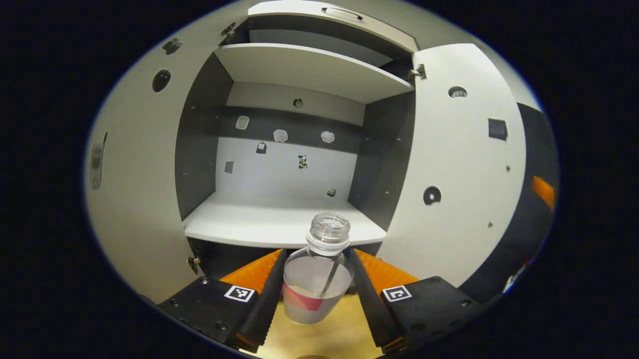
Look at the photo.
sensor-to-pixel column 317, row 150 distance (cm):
52.8
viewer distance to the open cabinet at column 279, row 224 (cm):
35.2
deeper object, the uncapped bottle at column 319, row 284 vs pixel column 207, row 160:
pixel column 207, row 160
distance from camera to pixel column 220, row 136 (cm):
43.5
